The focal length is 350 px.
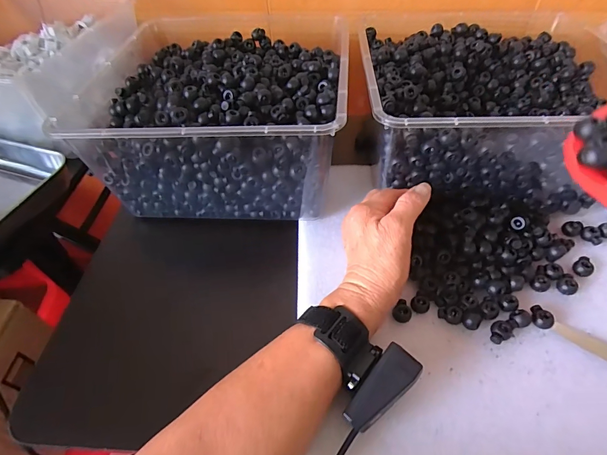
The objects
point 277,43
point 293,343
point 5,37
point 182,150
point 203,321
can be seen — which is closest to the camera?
point 293,343

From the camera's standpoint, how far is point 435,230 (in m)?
0.38

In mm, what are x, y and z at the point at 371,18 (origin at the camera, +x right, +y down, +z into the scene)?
(99, -306, 515)

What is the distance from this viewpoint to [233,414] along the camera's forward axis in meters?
0.24

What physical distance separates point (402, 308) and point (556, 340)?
14.3 centimetres

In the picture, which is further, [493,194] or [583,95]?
[583,95]

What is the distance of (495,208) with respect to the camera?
1.298 feet

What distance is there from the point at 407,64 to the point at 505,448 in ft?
1.35

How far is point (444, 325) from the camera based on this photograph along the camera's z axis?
1.119 ft

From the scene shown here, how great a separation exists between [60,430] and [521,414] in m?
0.44

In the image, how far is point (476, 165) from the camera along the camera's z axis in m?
0.37

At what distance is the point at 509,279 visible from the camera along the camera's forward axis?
35.4 centimetres

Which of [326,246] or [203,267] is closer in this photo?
[326,246]

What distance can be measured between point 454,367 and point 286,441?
0.17 metres

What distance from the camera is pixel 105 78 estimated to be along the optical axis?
0.58m

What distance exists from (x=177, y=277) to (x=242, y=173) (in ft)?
0.81

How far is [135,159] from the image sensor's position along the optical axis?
14.82 inches

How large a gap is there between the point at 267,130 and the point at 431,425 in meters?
0.28

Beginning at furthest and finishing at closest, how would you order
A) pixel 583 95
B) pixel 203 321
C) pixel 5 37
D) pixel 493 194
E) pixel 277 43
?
pixel 5 37
pixel 203 321
pixel 277 43
pixel 583 95
pixel 493 194

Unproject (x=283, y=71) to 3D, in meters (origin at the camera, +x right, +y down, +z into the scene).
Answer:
(-0.025, -0.192, 0.433)

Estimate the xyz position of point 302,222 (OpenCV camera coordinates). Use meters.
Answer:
(-0.002, -0.007, 0.434)

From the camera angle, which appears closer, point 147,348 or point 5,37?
point 147,348

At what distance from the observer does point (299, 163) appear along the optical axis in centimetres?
36.9
